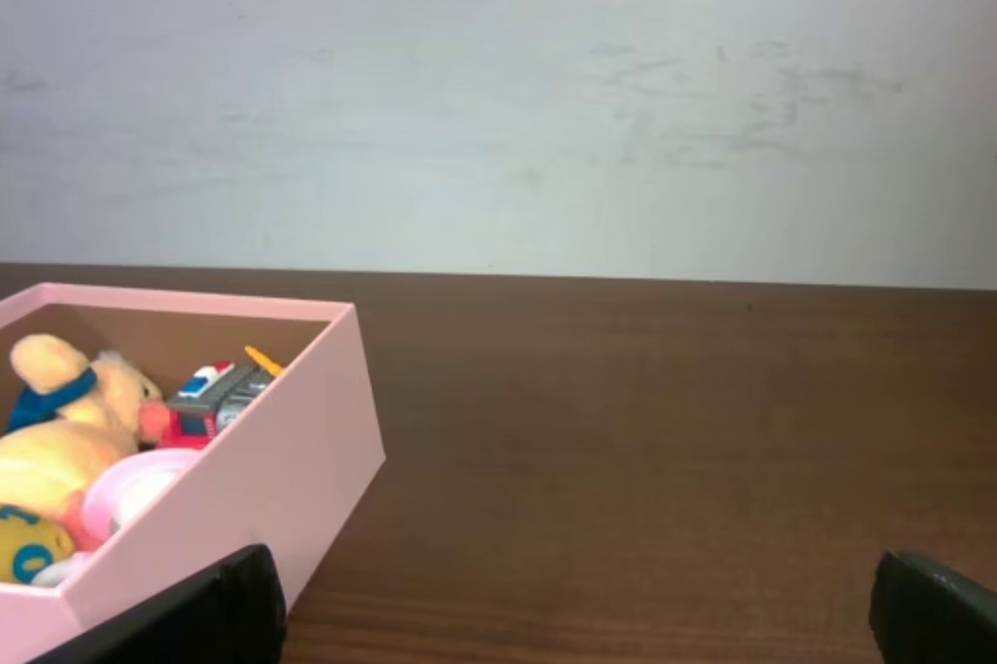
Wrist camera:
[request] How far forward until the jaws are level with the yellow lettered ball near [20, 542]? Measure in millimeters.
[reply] 118
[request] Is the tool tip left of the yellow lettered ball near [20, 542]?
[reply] no
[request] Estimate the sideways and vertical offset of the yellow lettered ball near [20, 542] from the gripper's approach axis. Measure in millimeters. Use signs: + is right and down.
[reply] (-222, 100)
